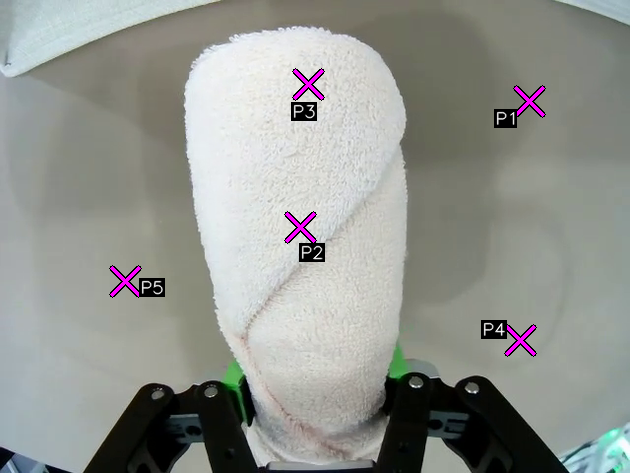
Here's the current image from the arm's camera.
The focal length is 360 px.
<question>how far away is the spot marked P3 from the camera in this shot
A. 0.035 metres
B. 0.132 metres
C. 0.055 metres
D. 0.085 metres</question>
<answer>D</answer>
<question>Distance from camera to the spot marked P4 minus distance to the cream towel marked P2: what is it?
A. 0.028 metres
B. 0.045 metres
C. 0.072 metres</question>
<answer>C</answer>
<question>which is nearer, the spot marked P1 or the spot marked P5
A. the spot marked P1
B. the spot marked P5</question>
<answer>A</answer>
